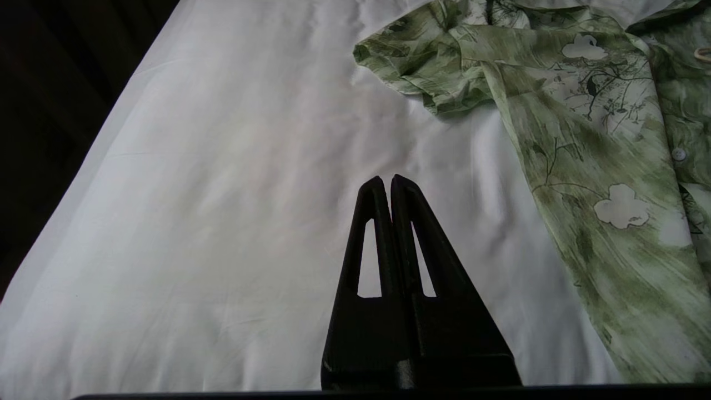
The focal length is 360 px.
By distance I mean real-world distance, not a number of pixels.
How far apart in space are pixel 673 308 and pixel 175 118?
46.6 cm

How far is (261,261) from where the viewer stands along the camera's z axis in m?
0.305

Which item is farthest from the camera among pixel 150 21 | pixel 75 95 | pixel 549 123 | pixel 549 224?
pixel 150 21

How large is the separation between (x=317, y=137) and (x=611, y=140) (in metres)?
0.304

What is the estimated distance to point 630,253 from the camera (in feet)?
0.969

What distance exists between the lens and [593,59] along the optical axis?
0.450m

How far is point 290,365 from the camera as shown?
0.261 metres

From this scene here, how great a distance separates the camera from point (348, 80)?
0.436 metres

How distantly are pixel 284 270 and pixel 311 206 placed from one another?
0.208ft

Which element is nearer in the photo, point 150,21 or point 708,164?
point 708,164

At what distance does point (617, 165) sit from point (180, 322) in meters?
0.418

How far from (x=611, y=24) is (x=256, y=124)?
487 mm

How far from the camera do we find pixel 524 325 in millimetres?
284

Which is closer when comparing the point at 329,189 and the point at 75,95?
the point at 329,189

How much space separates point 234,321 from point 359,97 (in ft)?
0.902

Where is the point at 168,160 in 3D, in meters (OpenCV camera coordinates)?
(-0.177, -0.044, 0.342)

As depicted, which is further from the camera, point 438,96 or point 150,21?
point 150,21

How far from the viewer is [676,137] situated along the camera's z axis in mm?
359

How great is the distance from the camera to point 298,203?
1.093 feet

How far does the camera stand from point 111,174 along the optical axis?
12.85 inches

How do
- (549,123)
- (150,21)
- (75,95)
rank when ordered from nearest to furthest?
1. (549,123)
2. (75,95)
3. (150,21)

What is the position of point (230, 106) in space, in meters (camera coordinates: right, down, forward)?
(-0.135, -0.110, 0.395)

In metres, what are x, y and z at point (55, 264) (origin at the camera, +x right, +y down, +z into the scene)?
(-0.248, 0.048, 0.298)
